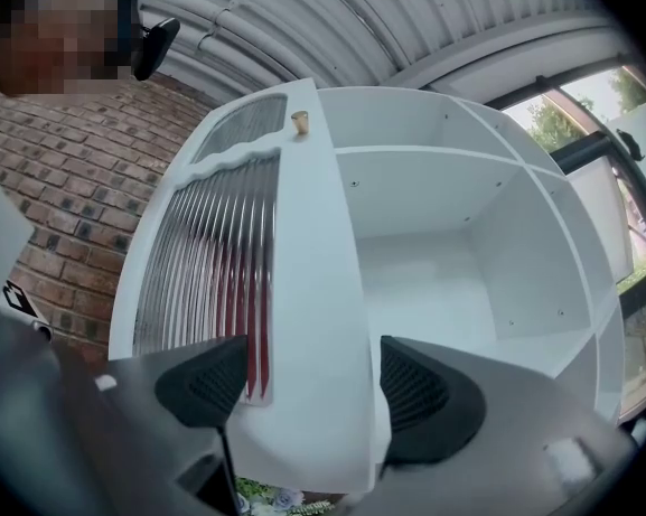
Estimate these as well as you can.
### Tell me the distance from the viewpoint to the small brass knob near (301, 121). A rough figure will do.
12 cm

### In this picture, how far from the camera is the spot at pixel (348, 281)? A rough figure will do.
9 cm

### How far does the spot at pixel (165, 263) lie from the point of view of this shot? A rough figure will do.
12 cm

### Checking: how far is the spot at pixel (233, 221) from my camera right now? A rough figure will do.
12 cm

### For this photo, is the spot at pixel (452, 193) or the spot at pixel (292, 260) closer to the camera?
the spot at pixel (292, 260)

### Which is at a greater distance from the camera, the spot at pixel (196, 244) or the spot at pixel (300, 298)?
the spot at pixel (196, 244)

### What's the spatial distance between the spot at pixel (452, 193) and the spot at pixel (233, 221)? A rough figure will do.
37 cm

